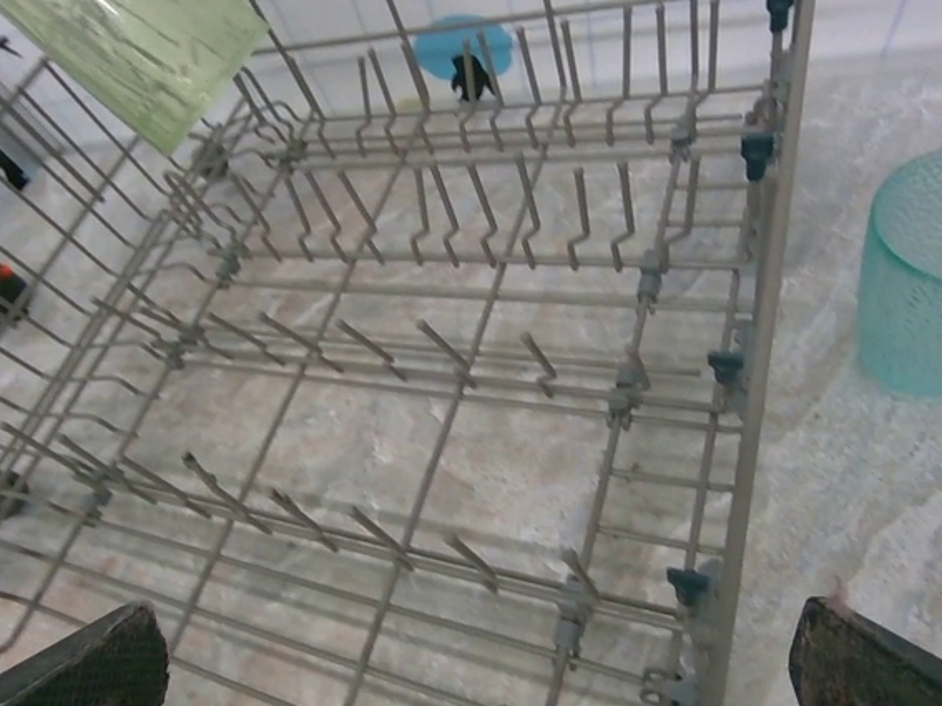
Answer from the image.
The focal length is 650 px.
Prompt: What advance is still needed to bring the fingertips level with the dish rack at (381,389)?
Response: 30.9 centimetres

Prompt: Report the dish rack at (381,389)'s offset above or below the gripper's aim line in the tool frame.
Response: down by 10.5 centimetres

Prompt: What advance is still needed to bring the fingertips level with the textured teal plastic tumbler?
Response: 16.8 centimetres

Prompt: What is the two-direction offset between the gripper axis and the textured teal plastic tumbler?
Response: right by 16.9 centimetres and up by 0.8 centimetres

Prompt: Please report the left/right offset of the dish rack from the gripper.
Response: left by 5.9 centimetres

